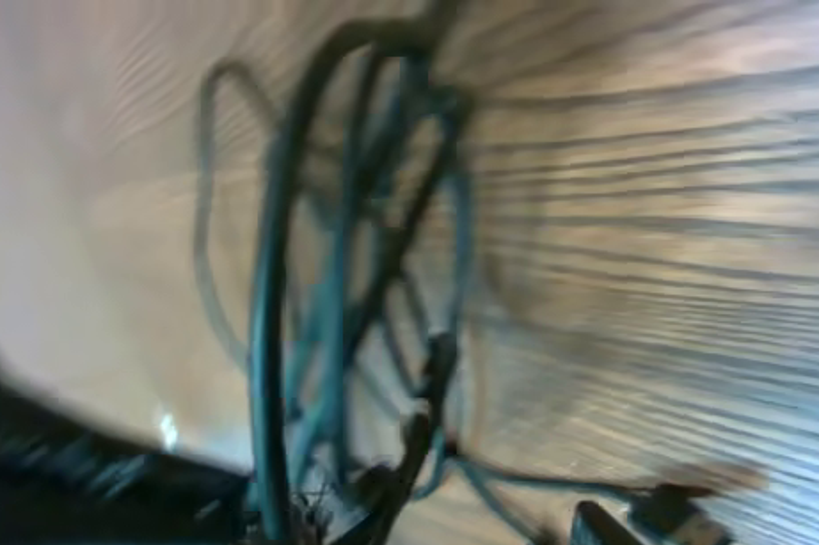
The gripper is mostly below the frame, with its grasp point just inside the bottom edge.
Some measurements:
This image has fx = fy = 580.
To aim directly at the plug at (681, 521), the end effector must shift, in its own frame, down.
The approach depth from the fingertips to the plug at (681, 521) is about 0.046 m.
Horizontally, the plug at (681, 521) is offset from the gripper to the right.
